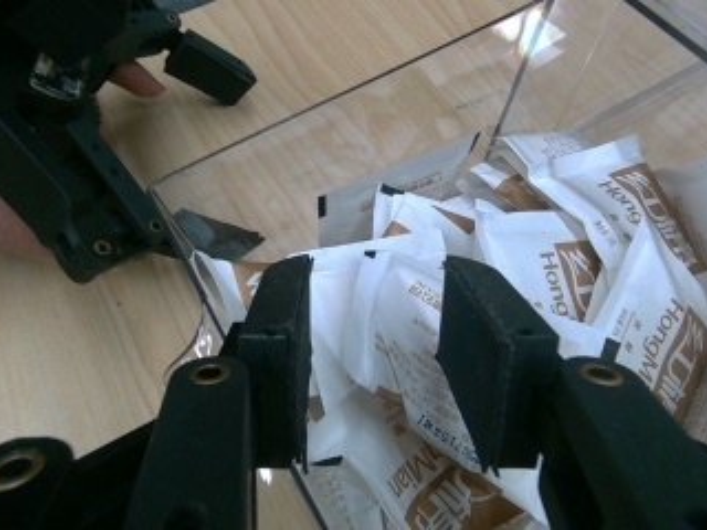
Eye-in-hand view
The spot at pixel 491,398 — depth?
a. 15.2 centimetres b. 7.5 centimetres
b
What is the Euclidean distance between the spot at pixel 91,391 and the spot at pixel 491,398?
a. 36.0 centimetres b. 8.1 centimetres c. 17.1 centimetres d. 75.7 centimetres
c
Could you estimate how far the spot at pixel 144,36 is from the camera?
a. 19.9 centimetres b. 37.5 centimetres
a
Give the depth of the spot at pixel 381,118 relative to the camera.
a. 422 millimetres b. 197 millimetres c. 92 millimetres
b
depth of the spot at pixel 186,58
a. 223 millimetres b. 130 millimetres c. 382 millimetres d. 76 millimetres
a
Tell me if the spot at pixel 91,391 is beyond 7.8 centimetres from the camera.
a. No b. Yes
b
